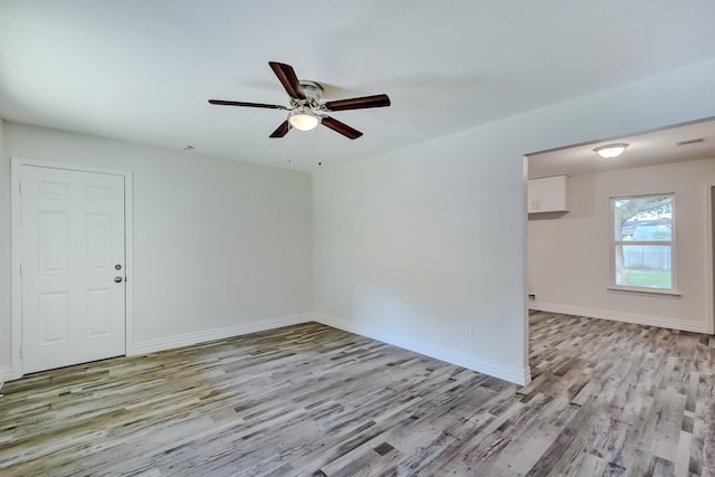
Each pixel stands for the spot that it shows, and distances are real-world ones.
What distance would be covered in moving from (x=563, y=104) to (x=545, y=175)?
3.40 m

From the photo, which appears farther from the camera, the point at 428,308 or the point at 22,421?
the point at 428,308

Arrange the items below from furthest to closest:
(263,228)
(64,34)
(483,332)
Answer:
(263,228) → (483,332) → (64,34)

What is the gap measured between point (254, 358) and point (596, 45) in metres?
3.86

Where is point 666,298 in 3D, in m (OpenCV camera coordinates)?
(4.50, 0.88, 4.91)

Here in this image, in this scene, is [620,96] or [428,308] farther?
[428,308]

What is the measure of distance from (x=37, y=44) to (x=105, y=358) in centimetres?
307

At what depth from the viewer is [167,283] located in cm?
403

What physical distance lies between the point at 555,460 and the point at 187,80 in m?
3.36

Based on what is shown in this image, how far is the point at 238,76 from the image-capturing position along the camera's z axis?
7.40 feet

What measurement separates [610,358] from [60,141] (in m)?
6.18

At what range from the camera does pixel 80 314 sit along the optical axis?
3.49 metres

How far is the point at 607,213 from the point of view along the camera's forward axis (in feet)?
17.8

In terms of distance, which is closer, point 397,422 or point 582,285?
point 397,422

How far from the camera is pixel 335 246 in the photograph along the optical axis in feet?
16.4

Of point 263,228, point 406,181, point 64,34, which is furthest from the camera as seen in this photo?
point 263,228

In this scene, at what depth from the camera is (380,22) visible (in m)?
1.73

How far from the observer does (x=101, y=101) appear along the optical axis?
2654mm

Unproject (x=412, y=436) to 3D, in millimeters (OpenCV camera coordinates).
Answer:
(363, 1297, 2209)

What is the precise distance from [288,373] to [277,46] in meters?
2.74

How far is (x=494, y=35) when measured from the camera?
1.82 m

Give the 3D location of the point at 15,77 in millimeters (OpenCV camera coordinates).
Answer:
(-2316, -1088, 2277)

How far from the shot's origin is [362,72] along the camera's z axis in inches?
86.7
